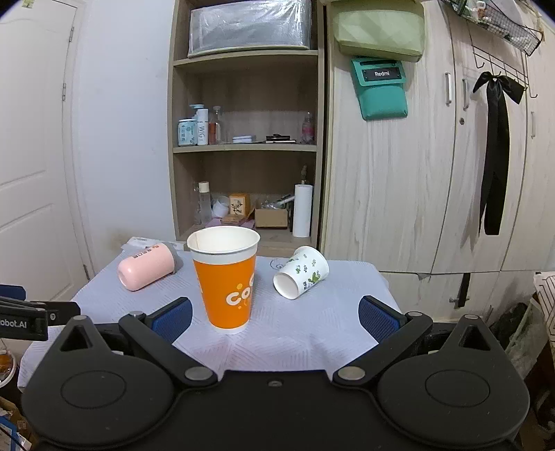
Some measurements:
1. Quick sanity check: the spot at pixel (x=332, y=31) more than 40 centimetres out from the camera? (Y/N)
Y.
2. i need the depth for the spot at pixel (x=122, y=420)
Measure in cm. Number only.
3.6
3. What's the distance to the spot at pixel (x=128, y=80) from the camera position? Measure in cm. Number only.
96.4
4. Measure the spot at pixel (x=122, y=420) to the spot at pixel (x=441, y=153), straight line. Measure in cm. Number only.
81.2
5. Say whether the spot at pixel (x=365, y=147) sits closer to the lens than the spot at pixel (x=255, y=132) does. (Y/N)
Y.
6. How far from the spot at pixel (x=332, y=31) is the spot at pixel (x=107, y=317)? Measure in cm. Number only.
83.6
